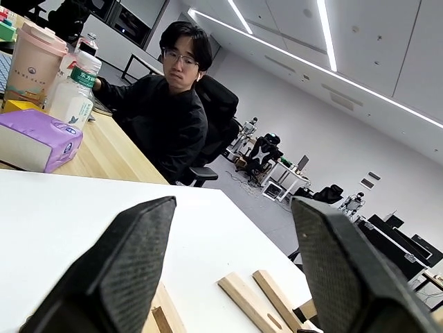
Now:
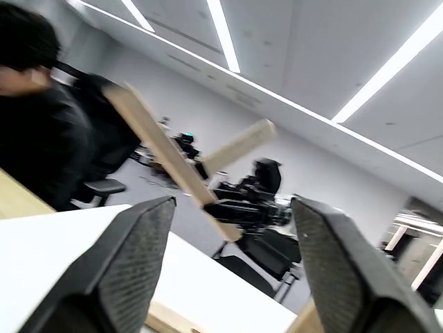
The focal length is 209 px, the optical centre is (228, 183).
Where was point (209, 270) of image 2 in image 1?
[286, 268]
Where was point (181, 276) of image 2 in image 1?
[261, 264]
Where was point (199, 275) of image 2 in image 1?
[277, 269]
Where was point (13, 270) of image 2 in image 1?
hidden
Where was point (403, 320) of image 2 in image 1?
on the gripper
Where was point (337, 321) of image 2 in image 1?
on the gripper
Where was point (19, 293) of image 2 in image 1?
hidden
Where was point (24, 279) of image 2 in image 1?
hidden
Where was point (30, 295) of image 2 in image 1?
hidden
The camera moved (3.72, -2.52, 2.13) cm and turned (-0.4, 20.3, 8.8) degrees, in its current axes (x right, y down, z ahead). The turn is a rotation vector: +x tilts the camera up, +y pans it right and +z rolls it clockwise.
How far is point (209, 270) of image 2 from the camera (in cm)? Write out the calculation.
Match in image 1: (286, 268)
Lens distortion: small
With the camera's turn undone = (286, 268) rotated by (0.4, -20.3, -8.8) degrees = (222, 259)
Shift in x = 222 - 209 = 13 px
Pixels from centre = 222 - 228 = -6 px
Depth = (focal length * move right - pixels from centre * move ahead) / shift = (209 * 3.72 - (-6) * 2.13) / 13 = (777.48 - (-12.78)) / 13 = 790.26 / 13 = 60.8 cm
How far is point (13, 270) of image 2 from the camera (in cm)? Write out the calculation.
Match in image 1: hidden, so can't triangulate
Depth: about 30.3 cm
